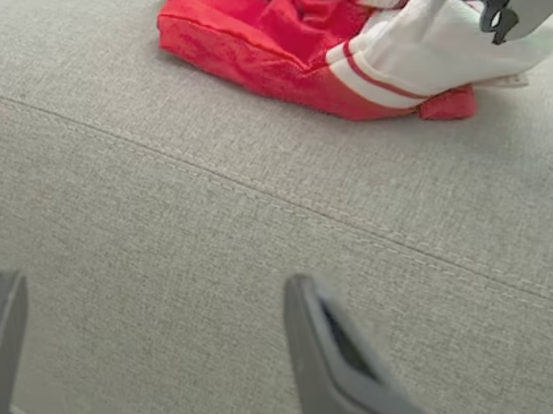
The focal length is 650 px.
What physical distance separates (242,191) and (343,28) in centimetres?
11.6

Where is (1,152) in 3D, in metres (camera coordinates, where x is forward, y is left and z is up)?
(0.383, 0.167, 0.036)

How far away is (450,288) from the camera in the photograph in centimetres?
32.8

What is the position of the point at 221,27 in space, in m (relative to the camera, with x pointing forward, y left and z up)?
(0.397, 0.034, 0.104)

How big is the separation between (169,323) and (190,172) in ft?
0.280

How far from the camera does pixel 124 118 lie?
0.380 metres

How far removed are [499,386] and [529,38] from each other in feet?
0.587

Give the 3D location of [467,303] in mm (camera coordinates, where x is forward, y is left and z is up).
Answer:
(325, -89, -47)

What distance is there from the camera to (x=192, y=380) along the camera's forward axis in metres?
0.362

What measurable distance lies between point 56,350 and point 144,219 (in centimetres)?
11.7

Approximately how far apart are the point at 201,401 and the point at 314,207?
0.417 ft

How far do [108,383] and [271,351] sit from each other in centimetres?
11.7

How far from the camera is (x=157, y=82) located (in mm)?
400

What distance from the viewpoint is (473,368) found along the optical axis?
32.0 cm

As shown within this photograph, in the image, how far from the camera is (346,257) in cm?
33.5

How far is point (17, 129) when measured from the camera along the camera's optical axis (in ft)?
1.261

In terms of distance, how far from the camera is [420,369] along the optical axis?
32.3cm

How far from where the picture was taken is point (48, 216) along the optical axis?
371 millimetres
